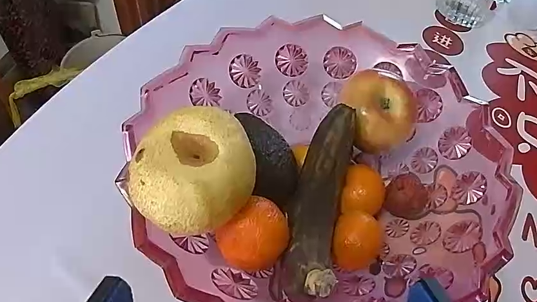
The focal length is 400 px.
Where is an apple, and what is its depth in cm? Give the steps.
Location: (383, 102)
Edge pixels: (366, 70), (394, 147)
Apparent span = sqrt((394 - 366)**2 + (147 - 70)**2) = 82 px
Real span ~ 6.2 cm
Distance = focal length * real span / apparent span = 400 * 6.2 / 82 = 30.2 cm
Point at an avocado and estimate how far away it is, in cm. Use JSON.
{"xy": [276, 163], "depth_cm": 25.7}
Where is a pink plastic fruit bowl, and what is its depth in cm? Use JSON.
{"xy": [280, 71], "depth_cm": 33.5}
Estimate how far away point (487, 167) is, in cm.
26.1
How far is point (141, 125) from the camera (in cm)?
26.3
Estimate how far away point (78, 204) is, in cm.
30.0
